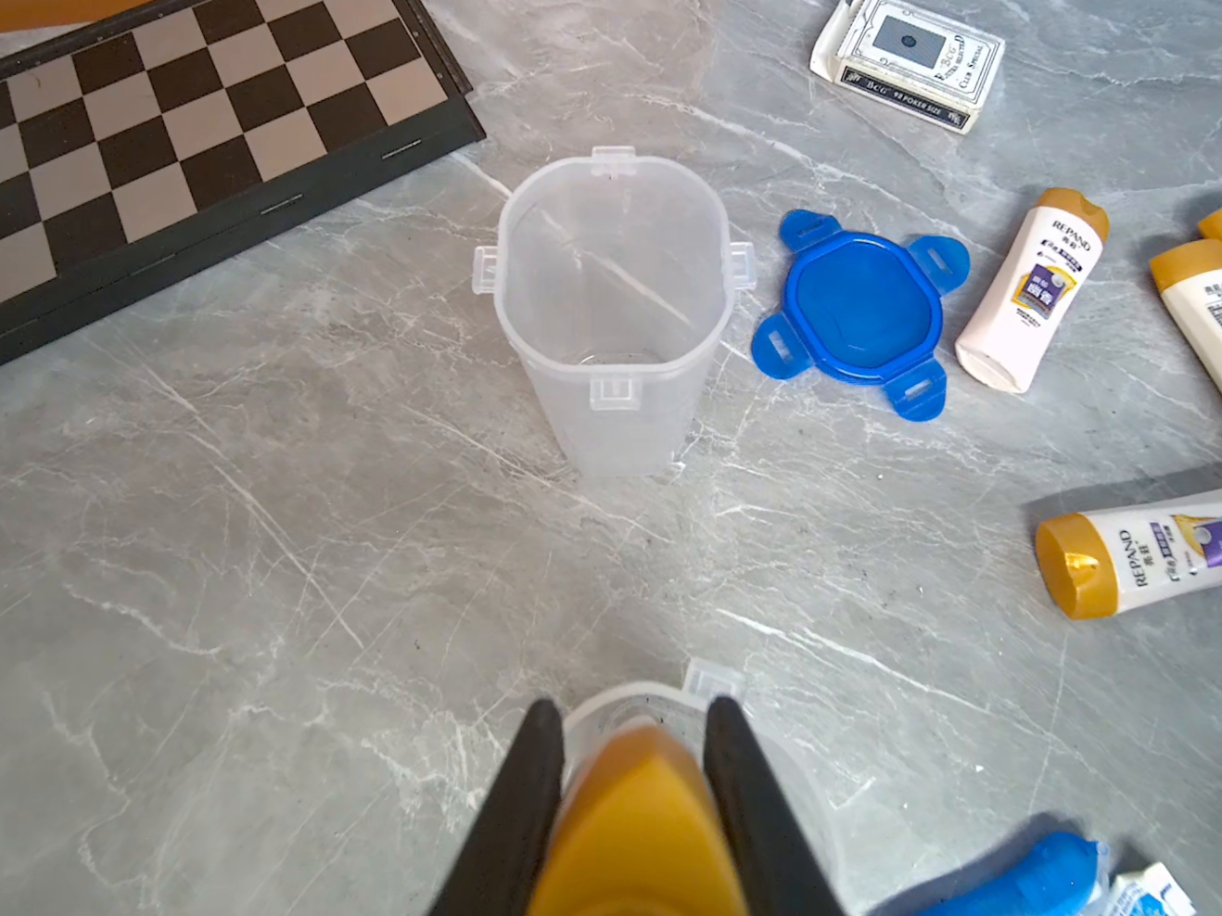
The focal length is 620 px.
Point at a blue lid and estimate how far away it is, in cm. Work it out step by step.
Position in the image: (856, 324)
Opposite edges: (783, 300), (942, 331)
Apparent size = √((942 − 783)² + (331 − 300)²) = 162 px
Real size ≈ 8.6 cm
Distance from the camera = focal length × real size ÷ apparent size = 620 × 8.6 ÷ 162 = 32.9 cm
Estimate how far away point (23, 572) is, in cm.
29.6
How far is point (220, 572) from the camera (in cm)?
29.6
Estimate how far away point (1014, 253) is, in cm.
33.6
